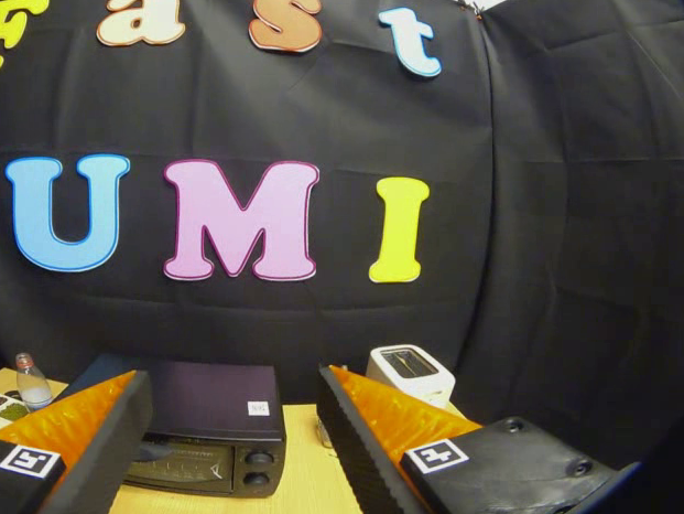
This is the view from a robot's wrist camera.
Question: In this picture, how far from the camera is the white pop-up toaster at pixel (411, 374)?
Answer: 0.673 metres

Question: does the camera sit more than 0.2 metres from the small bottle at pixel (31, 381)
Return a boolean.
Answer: True

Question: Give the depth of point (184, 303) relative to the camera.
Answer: 0.794 metres

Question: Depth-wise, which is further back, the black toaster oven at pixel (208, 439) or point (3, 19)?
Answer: Point (3, 19)

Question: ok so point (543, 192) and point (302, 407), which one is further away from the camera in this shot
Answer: Point (543, 192)

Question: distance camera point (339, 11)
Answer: 0.861 metres

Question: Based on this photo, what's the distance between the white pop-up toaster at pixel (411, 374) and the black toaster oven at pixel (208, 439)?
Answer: 0.418 metres

